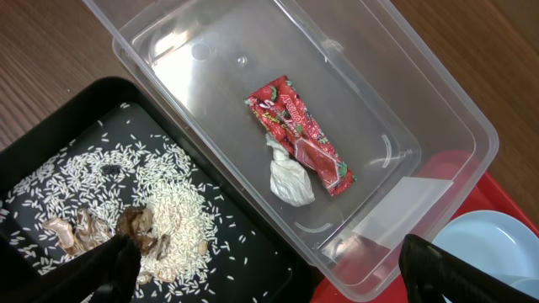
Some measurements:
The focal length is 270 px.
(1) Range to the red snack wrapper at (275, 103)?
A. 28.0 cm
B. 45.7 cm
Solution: A. 28.0 cm
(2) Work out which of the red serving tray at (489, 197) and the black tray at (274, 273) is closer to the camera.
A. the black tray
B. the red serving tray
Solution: A. the black tray
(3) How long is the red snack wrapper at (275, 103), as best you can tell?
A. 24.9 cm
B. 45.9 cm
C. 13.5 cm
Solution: C. 13.5 cm
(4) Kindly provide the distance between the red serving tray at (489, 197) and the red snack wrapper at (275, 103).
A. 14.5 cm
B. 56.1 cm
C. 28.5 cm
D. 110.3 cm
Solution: C. 28.5 cm
